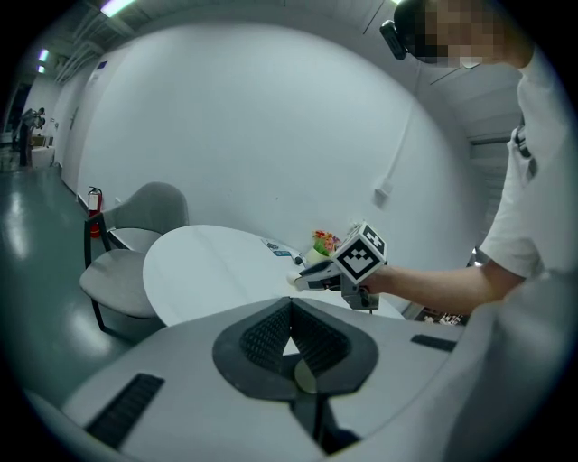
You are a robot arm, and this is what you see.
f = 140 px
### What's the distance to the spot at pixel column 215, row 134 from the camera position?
615 millimetres

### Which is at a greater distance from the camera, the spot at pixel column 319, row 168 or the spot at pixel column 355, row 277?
the spot at pixel column 319, row 168

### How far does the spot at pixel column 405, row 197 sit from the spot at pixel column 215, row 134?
1247 millimetres

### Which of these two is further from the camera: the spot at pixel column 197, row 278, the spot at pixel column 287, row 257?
the spot at pixel column 287, row 257

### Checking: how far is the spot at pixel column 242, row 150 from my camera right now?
648 millimetres

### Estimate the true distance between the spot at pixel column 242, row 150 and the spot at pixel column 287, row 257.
611 millimetres

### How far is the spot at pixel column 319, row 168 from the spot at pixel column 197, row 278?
718 millimetres

